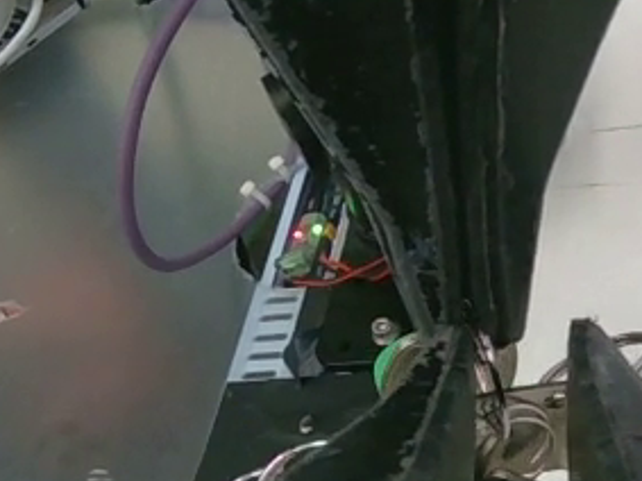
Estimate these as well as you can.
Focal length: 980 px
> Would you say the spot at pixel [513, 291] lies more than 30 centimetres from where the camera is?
No
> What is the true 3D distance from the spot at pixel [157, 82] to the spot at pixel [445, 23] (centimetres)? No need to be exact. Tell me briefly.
Going straight from the spot at pixel [157, 82] to the spot at pixel [445, 23] covers 60 centimetres.
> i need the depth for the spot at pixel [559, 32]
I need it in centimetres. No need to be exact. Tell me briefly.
In this image, the depth of the spot at pixel [559, 32] is roughly 10 centimetres.
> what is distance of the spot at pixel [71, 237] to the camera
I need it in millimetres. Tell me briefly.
The distance from the camera to the spot at pixel [71, 237] is 608 millimetres.
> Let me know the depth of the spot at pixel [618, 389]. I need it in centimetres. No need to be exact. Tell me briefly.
In this image, the depth of the spot at pixel [618, 389] is roughly 11 centimetres.
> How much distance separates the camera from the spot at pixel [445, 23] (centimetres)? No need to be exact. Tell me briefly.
Along the camera's viewing axis, the spot at pixel [445, 23] is 10 centimetres out.
